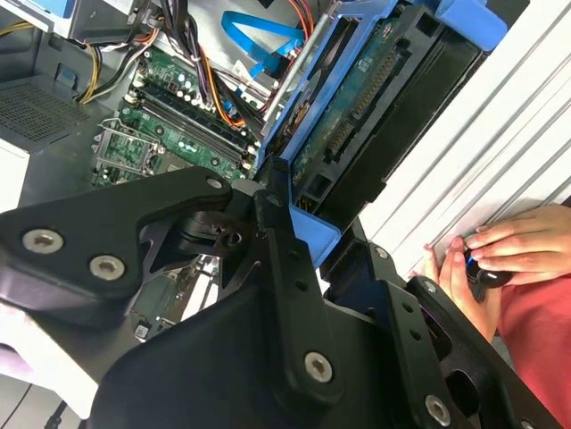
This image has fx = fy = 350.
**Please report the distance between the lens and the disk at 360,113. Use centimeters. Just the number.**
11.7

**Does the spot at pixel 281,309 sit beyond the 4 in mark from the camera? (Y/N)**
N.

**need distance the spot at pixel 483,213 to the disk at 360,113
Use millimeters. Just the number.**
437

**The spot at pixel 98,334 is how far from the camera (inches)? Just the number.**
2.6

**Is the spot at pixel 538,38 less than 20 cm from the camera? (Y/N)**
N.

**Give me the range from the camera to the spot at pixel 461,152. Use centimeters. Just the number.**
43.9

